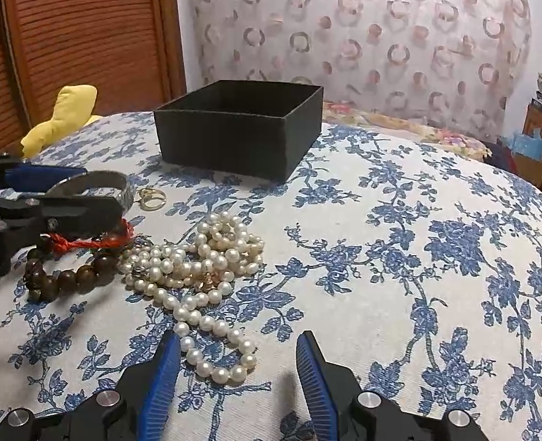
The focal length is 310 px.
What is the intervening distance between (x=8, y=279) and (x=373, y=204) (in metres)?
0.286

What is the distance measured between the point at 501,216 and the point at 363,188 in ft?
0.458

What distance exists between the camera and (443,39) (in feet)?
4.929

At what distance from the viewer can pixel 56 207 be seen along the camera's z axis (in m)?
0.115

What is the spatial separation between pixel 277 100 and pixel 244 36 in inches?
78.51

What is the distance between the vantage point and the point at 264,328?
14.7cm

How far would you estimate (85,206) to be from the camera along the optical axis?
128 mm

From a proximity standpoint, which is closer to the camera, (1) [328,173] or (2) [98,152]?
(1) [328,173]

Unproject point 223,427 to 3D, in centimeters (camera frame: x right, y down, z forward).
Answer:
(-1.8, 8.4, 10.6)

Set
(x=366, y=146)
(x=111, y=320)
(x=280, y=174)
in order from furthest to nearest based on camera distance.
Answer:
(x=366, y=146) > (x=280, y=174) > (x=111, y=320)

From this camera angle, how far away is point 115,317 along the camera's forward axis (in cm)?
15.0

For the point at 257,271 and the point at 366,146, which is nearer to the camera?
the point at 257,271

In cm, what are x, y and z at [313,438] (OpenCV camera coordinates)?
(2.0, 8.6, 10.3)

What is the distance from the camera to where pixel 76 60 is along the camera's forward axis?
0.802 meters

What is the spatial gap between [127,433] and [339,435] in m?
0.054

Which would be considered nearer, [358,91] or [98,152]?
[98,152]

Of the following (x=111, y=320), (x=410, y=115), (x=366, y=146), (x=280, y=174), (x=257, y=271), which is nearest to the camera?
(x=111, y=320)

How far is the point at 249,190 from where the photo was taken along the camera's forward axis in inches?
9.83

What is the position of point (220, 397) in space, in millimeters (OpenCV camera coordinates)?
(-21, 76, 117)

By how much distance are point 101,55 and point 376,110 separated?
5.526ft

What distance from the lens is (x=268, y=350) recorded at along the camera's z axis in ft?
0.451

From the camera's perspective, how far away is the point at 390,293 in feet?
0.540

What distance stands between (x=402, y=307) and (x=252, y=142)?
0.543 feet
